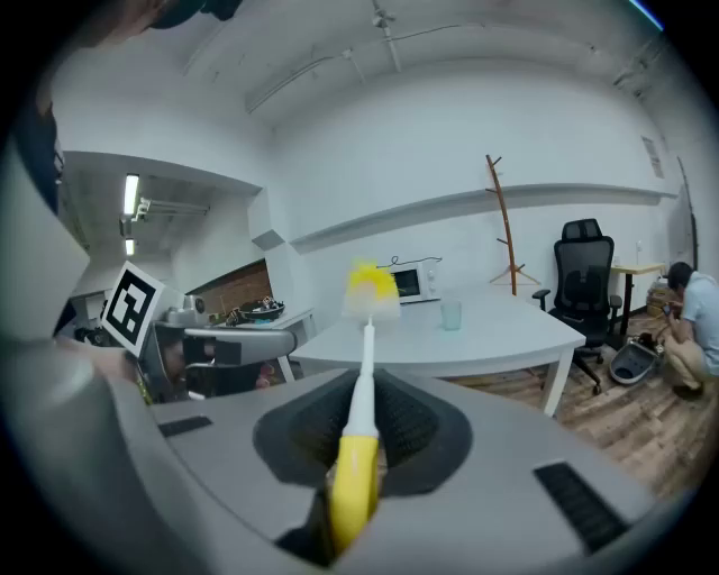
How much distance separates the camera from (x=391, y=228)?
4.820ft

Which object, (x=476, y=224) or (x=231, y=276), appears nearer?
(x=476, y=224)

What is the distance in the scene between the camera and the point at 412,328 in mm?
673

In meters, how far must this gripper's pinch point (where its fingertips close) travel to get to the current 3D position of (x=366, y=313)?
0.053

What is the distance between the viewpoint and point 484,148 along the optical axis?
3.191 ft

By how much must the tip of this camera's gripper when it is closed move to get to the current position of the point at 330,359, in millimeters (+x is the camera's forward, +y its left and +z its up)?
(424, 103, -193)

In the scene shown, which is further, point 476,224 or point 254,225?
point 254,225

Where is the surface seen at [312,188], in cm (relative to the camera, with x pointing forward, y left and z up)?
(153.0, 51.2, 97.7)

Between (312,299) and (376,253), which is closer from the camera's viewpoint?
(376,253)

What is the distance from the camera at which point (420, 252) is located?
1412mm

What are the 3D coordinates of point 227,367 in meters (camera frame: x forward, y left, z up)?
(0.118, 0.120, -0.073)

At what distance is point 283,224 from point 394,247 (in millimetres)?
1209

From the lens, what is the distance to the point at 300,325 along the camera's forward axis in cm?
179.2

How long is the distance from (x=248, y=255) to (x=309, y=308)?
1346mm

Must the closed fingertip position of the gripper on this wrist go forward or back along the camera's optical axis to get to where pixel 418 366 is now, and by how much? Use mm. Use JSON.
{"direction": "forward", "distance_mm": 328}

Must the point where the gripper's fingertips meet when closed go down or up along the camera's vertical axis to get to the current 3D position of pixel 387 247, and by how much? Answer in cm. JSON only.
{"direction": "up", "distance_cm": 39.5}

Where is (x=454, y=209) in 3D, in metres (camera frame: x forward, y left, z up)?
(1.267, -0.760, 0.642)

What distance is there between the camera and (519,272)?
98.5cm

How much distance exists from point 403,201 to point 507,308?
42.04 inches

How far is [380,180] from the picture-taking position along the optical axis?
1.312 m

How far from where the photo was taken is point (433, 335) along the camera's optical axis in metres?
0.570

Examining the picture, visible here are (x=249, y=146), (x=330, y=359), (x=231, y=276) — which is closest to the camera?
(x=330, y=359)

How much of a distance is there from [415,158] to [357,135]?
622 mm

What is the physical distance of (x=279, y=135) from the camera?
1583mm

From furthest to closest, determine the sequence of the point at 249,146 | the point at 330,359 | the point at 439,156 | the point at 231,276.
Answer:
the point at 231,276 → the point at 249,146 → the point at 439,156 → the point at 330,359

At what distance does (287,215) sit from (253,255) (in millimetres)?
854

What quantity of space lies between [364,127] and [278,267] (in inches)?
66.96
